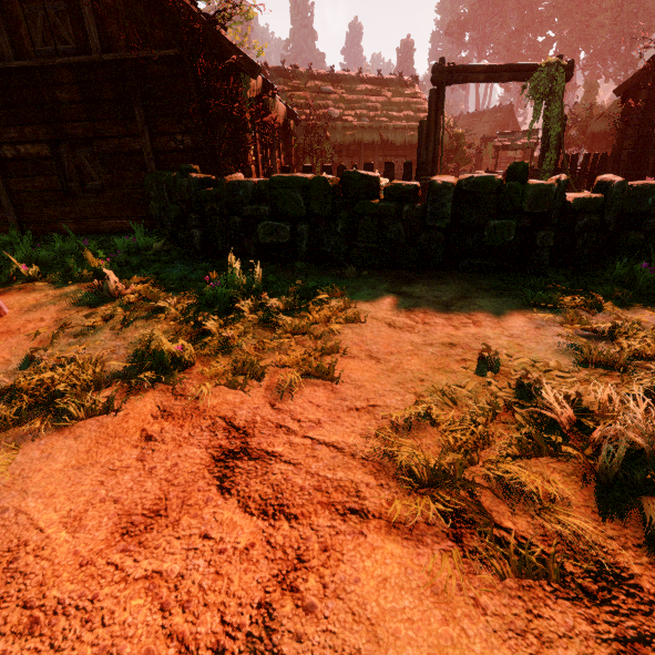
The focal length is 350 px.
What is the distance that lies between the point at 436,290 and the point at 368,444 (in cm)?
222

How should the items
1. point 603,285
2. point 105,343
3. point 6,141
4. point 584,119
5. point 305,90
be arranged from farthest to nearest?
point 584,119 → point 305,90 → point 6,141 → point 603,285 → point 105,343

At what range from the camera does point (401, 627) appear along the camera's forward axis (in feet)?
3.53

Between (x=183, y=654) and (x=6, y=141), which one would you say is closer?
(x=183, y=654)

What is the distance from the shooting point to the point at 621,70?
54115 millimetres

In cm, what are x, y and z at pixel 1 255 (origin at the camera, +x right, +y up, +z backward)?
(-587, 130, -630)

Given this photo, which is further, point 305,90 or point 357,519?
point 305,90

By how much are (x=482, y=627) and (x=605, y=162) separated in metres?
13.9

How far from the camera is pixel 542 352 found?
7.82 feet

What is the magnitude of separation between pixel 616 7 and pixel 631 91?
63050 mm

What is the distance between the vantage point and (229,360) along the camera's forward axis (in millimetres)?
2611

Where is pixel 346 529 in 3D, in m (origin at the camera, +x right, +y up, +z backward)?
(0.07, -0.78, -1.38)

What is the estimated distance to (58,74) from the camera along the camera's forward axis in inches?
308

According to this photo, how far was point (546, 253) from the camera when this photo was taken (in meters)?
3.83

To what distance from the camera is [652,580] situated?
117 centimetres

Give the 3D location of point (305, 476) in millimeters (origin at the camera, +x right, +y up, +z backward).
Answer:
(-103, -683, -1632)

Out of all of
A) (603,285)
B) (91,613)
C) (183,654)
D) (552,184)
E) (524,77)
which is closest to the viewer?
(183,654)

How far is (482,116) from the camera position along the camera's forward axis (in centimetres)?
4358

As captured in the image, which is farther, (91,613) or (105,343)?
(105,343)

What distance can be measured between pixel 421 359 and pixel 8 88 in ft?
36.9

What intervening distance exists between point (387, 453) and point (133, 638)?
115 centimetres

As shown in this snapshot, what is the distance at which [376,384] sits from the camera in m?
2.26

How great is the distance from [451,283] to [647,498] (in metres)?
2.68
